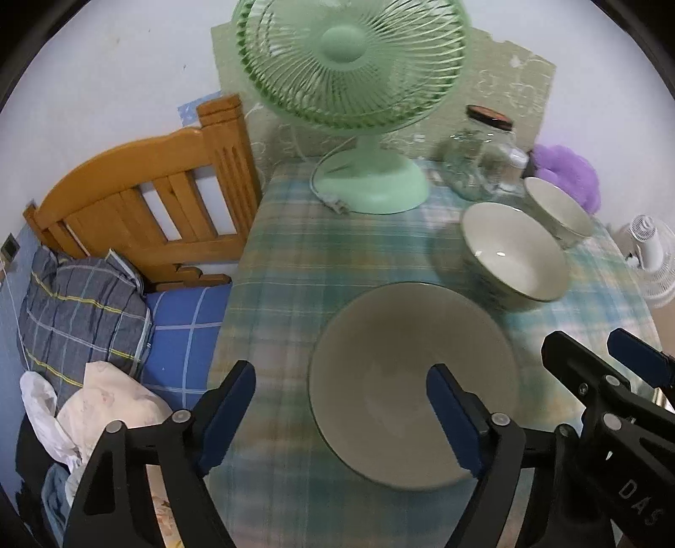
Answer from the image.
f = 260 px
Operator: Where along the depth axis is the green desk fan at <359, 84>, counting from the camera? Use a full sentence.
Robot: The green desk fan at <359, 84> sits 15.9cm from the camera.
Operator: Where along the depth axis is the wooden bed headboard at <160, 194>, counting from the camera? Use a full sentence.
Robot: The wooden bed headboard at <160, 194> sits 42.9cm from the camera.
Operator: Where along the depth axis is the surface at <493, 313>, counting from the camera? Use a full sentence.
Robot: The surface at <493, 313> sits 22.8cm from the camera.
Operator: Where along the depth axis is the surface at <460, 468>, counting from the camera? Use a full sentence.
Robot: The surface at <460, 468> sits 10.1cm from the camera.
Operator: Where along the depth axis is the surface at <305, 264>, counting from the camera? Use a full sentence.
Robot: The surface at <305, 264> sits 26.6cm from the camera.
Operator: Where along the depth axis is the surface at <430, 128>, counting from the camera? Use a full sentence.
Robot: The surface at <430, 128> sits 36.3cm from the camera.
